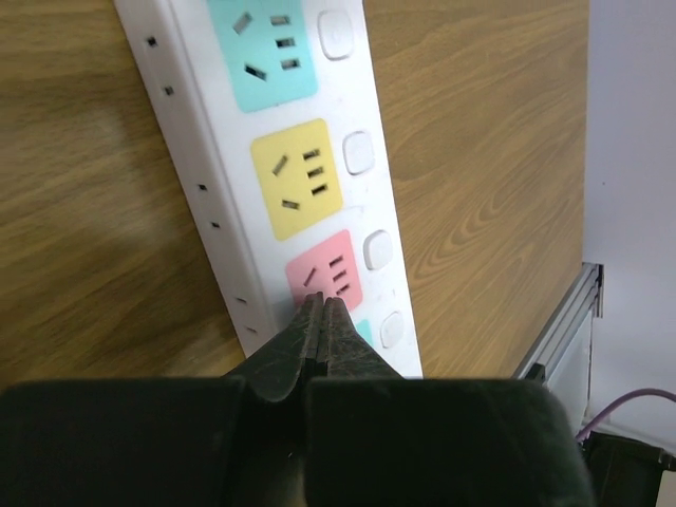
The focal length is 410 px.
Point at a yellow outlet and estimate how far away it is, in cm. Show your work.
Location: (294, 164)
Edge pixels: (286, 130), (313, 224)
Size in the image = √((313 − 286)² + (224 − 130)²) = 98 px
Actual size ≈ 3.3 cm
Distance = focal length × actual size / size in the image = 410 × 3.3 / 98 = 13.8 cm
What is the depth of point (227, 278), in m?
0.144
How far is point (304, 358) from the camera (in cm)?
9.0
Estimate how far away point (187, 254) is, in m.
0.146
